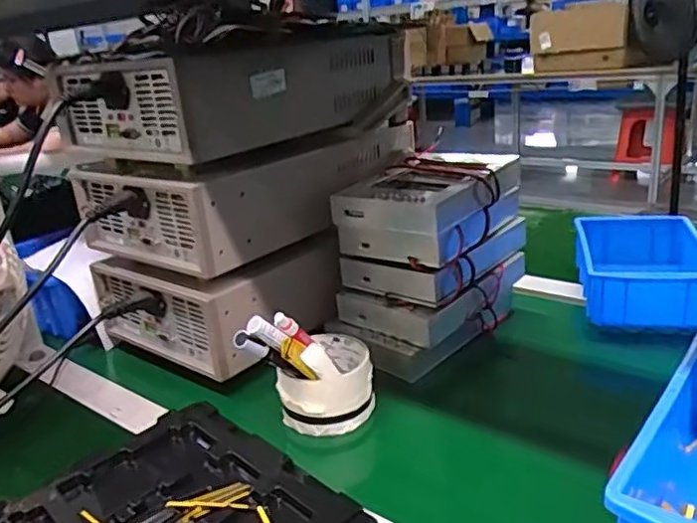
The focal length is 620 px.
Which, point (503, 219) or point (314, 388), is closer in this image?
point (314, 388)

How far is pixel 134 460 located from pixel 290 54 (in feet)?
1.280

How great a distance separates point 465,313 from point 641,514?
375 millimetres

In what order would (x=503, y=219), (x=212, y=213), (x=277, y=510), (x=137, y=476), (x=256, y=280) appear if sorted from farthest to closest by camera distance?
1. (x=503, y=219)
2. (x=256, y=280)
3. (x=212, y=213)
4. (x=137, y=476)
5. (x=277, y=510)

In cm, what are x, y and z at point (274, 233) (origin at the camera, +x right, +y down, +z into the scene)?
(-7.4, -2.8, 61.8)

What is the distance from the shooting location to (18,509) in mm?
424

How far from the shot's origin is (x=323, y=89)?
631 millimetres

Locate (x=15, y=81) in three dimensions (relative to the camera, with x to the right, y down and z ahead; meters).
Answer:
(-1.118, -0.606, 2.076)

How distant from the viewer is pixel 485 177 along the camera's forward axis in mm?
620

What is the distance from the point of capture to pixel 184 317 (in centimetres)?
61.3

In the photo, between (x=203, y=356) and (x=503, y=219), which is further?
(x=503, y=219)

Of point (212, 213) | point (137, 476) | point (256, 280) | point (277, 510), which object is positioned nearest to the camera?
point (277, 510)

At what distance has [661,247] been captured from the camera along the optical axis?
795 mm

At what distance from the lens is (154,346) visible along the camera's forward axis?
669mm

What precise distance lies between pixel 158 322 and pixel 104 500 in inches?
8.41

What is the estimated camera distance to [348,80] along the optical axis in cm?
66.0

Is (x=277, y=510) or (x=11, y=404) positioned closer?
(x=277, y=510)

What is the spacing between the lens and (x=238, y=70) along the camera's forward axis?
1.845 ft

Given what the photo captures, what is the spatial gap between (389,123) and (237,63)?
23.6 cm

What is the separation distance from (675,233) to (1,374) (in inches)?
30.70

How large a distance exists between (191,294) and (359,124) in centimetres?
25.9

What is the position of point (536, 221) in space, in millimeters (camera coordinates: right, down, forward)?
(305, -65, 1006)

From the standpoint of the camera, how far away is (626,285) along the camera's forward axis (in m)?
0.641
